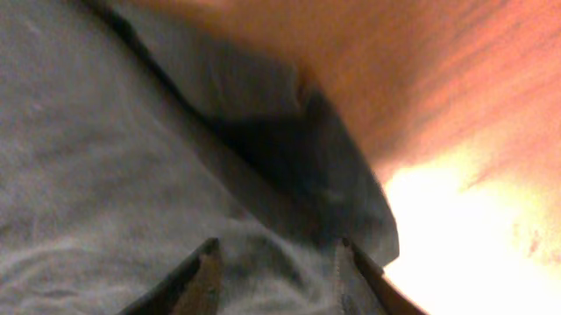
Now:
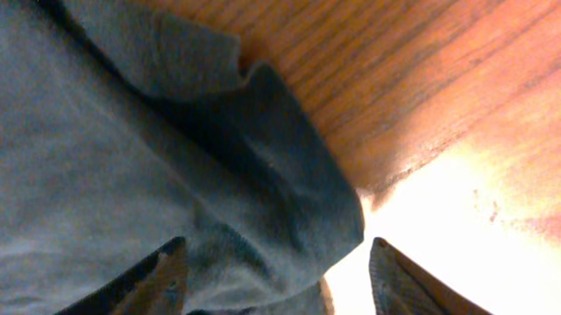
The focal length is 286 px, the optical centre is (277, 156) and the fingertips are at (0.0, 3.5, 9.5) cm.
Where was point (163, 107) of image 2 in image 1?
[216, 125]
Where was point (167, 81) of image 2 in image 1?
[224, 102]
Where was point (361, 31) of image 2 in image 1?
[409, 59]
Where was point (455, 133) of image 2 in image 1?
[498, 161]
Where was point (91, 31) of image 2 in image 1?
[157, 52]
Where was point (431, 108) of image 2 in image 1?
[476, 135]
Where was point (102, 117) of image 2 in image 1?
[158, 130]
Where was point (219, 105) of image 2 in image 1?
[270, 124]
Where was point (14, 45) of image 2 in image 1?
[89, 65]
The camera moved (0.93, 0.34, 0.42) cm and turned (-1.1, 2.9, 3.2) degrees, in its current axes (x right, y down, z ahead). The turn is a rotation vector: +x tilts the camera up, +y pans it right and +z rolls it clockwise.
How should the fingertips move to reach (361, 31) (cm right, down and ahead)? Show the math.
Match in image 1: (409, 59)
Lens distortion: small
Without the rotation = (409, 59) rotated by (1.1, -2.9, -3.2) degrees = (387, 48)
Disparity in x = 387 - 361 = 26 px
Pixels from centre = 387 - 277 = 110 px
Depth = (focal length × move right - pixels from centre × move ahead) / disparity = (286 × 0.93 - 110 × 0.42) / 26 = (265.98 - 46.2) / 26 = 219.78 / 26 = 8.5 cm
Right of the camera = (x - centre x) × depth / focal length = (361 - 277) × 8.5 / 286 = 2.5 cm
Down from the camera = (y - centre y) × depth / focal length = (31 - 156) × 8.5 / 286 = -3.7 cm
Offset = (right, down, depth) - fingertips = (2.5, -3.7, 8.5) - (0.0, 3.5, 9.5) = (2.5, -7.2, -1.0) cm
Between the fingers? no
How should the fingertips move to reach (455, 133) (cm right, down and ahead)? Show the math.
Match in image 1: (498, 161)
Lens distortion: small
Without the rotation = (498, 161) rotated by (1.1, -2.9, -3.2) degrees = (476, 144)
Disparity in x = 476 - 455 = 21 px
Pixels from centre = 476 - 277 = 199 px
Depth = (focal length × move right - pixels from centre × move ahead) / disparity = (286 × 0.93 - 199 × 0.42) / 21 = (265.98 - 83.58) / 21 = 182.4 / 21 = 8.7 cm
Right of the camera = (x - centre x) × depth / focal length = (455 - 277) × 8.7 / 286 = 5.4 cm
Down from the camera = (y - centre y) × depth / focal length = (133 - 156) × 8.7 / 286 = -0.7 cm
Offset = (right, down, depth) - fingertips = (5.4, -0.7, 8.7) - (0.0, 3.5, 9.5) = (5.4, -4.2, -0.8) cm
Between the fingers? no
